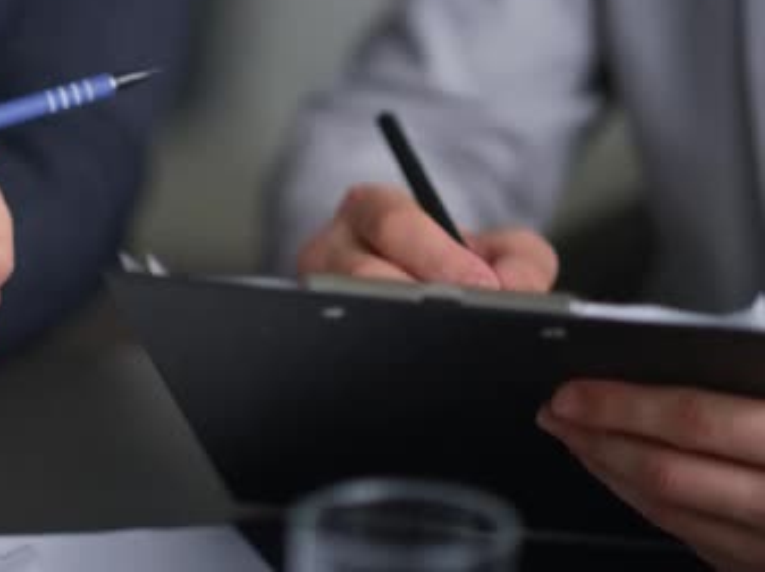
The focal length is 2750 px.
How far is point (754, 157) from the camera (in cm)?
118.2
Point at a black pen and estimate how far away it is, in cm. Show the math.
Position in the image: (416, 175)
Edge pixels: (380, 112), (464, 246)
Span in pixels = √((464 - 380)² + (246 - 112)²) = 158 px
Physical span ≈ 5.5 cm
Distance from the camera = focal length · physical span / span in pixels = 2750 · 5.5 / 158 = 95.7 cm
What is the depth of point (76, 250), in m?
1.118
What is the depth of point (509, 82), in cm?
123.5
